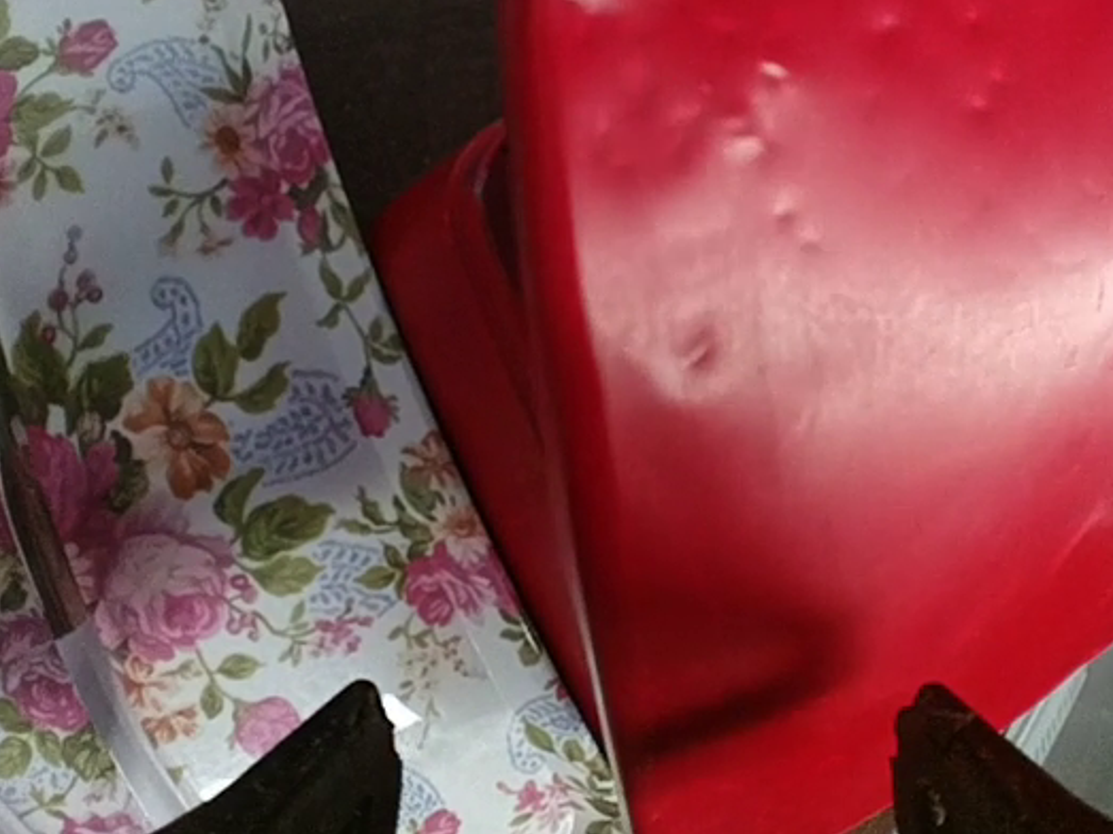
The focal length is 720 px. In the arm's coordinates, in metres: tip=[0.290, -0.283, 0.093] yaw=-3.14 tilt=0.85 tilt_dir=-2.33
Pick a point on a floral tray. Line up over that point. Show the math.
Floral tray: at (269, 522)
Spot straight below the gripper: (431, 618)
Gap right in the image ≈ -0.039 m
Gap up in the image ≈ 0.024 m
Image right, in the arm's axes = (cos(yaw), sin(yaw)) = (cos(-3.14), sin(-3.14)) = (-1.000, -0.002)
Image up, in the arm's axes = (-sin(yaw), cos(yaw)) = (0.002, -1.000)
Move = gap right × image right + gap up × image up = -0.039 × (-1.000, -0.002) + 0.024 × (0.002, -1.000) = (0.039, -0.024) m
Goal = tip + move = (0.290, -0.283) + (0.039, -0.024) = (0.329, -0.307) m
Length of the move = √(0.039² + (-0.024)²) = 0.046 m
Lined up before the move (within 0.02 m)? 0.046 ≥ 0.02, so no
